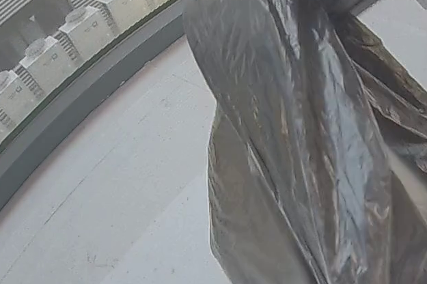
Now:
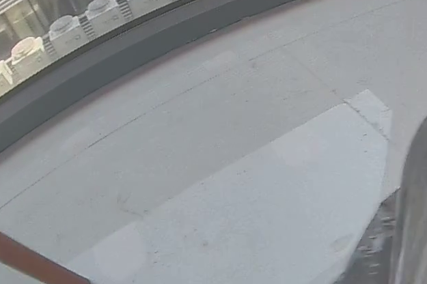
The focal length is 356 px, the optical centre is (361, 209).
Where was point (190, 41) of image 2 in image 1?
[104, 100]
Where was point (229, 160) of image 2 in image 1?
[171, 194]
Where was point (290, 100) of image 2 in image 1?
[206, 126]
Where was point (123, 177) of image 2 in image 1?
[85, 238]
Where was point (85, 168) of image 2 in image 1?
[49, 242]
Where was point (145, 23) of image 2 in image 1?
[60, 95]
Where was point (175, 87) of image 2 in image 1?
[104, 145]
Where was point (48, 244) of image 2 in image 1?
out of view
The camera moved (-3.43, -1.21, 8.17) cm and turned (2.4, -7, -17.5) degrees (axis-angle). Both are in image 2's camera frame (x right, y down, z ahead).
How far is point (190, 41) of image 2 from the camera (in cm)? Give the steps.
Same point in image 1: (104, 100)
Lens distortion: too large to triangulate
Depth ≈ 62.6 cm
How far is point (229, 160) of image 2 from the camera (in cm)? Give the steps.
Same point in image 1: (171, 194)
Lens distortion: too large to triangulate
Depth ≈ 49.7 cm
